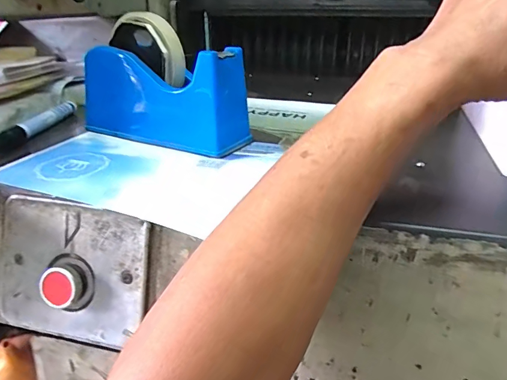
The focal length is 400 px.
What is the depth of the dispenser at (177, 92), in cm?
36.4
